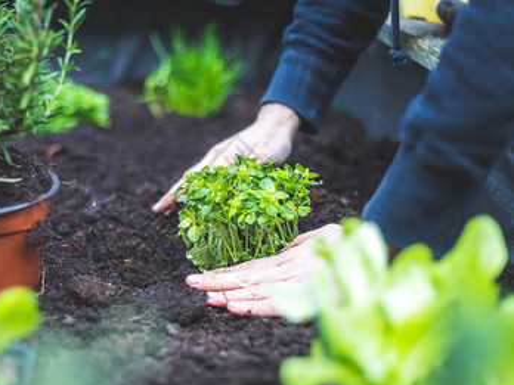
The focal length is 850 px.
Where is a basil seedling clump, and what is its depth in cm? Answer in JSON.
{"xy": [242, 211], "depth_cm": 84.4}
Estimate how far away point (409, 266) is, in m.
0.60
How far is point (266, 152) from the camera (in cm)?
100.4
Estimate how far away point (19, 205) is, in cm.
76.9
